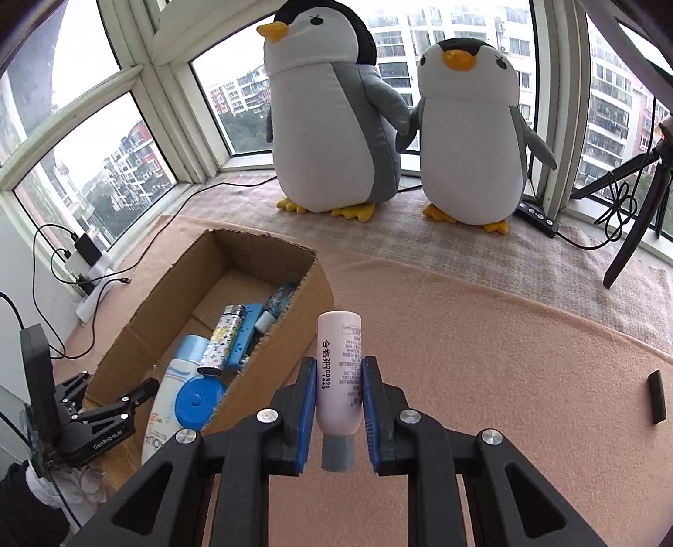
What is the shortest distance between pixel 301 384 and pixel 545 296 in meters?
0.24

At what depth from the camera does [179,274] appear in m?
0.27

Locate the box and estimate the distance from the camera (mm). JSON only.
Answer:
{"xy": [267, 254], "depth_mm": 256}

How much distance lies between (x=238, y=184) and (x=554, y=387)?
60.0 cm

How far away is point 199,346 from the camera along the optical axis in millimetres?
221

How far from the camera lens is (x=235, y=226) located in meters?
0.40

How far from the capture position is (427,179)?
27.8 cm

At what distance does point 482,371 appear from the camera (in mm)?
177

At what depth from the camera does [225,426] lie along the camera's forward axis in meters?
0.15

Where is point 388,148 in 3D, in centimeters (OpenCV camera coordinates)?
(6.1, -14.9, 29.2)

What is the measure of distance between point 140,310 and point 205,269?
3.63 inches

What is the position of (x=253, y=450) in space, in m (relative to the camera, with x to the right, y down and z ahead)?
(-0.022, 0.046, 0.057)

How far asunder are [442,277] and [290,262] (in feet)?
0.47

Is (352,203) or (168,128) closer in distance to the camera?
(352,203)

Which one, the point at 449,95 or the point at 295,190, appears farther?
the point at 295,190

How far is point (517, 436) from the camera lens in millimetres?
135

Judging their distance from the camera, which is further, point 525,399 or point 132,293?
point 132,293

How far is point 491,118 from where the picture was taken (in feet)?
0.62
